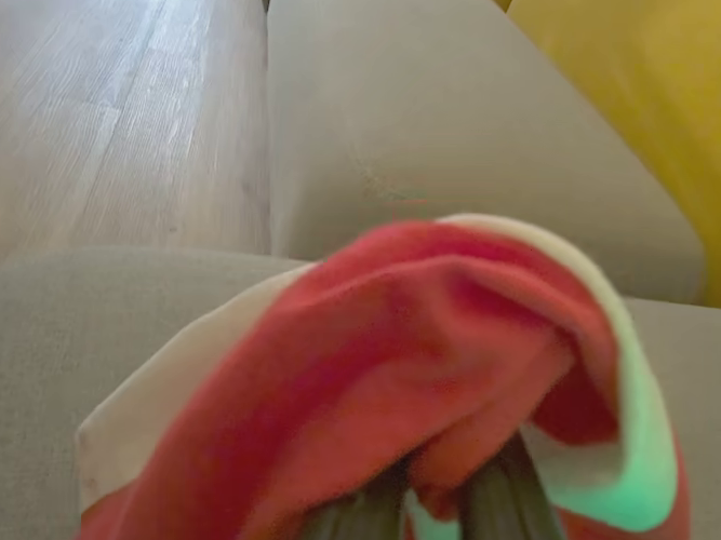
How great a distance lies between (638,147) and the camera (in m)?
0.858

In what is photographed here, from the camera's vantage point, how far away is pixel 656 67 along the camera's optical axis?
2.813ft

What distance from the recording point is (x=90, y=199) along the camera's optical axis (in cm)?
88.6

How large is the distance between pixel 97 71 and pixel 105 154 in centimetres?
29.6

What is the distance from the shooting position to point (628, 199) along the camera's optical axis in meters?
0.684

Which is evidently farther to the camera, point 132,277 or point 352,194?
point 352,194

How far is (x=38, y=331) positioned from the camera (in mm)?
309

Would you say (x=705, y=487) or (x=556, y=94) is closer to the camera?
(x=705, y=487)

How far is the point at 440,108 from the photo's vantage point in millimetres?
673

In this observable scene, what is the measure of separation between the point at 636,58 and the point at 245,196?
0.751 metres

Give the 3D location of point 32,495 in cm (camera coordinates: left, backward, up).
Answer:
(13.4, -24.2, -9.3)

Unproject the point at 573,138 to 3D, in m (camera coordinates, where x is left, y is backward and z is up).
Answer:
(-0.309, -0.746, 0.191)

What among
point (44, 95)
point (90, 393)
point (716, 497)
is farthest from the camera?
point (44, 95)

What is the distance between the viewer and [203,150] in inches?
42.03

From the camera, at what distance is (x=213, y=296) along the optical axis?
35.2 cm

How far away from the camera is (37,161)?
0.912 m

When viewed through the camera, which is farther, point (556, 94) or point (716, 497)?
point (556, 94)

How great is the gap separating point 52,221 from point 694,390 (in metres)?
0.842

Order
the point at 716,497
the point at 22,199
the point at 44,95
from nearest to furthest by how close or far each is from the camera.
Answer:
the point at 716,497 → the point at 22,199 → the point at 44,95

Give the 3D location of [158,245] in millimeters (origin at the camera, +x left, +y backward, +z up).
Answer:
(302, -855, 38)

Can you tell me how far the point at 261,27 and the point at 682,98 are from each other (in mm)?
1216

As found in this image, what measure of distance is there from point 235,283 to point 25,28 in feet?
3.796

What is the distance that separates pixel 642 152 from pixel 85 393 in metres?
0.865
